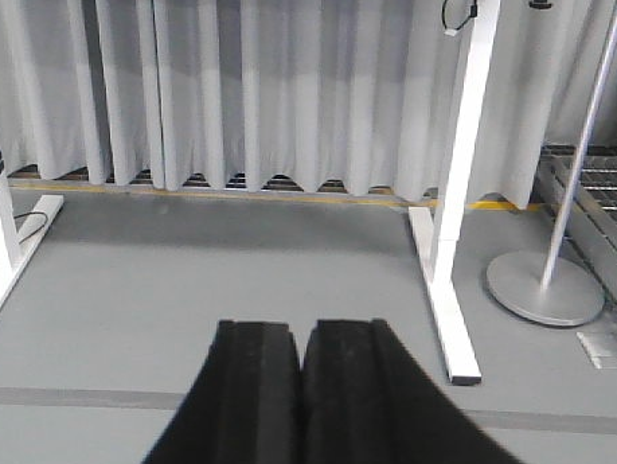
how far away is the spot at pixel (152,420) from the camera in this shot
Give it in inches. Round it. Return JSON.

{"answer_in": 51}

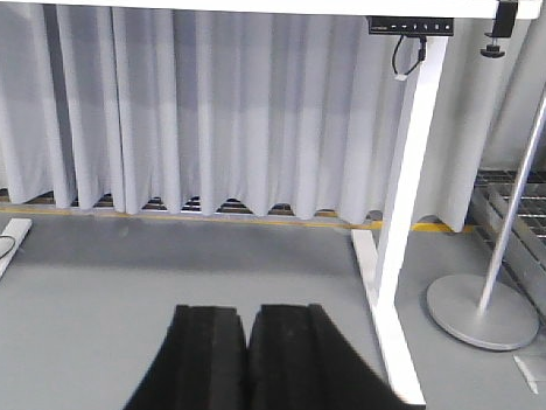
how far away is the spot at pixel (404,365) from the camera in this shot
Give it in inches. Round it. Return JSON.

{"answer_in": 53}

